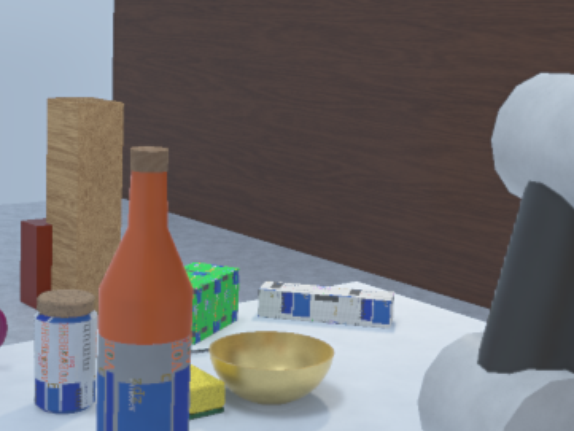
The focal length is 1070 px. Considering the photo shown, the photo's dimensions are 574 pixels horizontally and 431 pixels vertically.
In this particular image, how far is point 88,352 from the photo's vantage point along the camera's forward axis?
1.108 meters

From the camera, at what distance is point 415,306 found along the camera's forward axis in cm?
156.0

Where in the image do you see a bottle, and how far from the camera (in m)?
(143, 360), 0.862 m

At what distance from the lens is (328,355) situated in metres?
1.189

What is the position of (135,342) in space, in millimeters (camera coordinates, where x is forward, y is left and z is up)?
(860, 119, -100)

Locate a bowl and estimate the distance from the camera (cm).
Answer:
(271, 357), 123.4 cm

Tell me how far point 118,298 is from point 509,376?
0.313 m

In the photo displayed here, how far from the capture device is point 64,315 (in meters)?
1.089

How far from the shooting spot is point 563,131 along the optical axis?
0.711 metres

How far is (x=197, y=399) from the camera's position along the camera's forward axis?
3.629ft

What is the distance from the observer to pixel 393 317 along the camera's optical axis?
4.919 ft

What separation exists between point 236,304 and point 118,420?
0.577m

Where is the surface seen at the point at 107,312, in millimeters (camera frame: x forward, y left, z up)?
(866, 142, -77)

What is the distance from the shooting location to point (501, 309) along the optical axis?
2.473ft

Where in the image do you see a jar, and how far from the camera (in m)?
(65, 352), 1.094 m
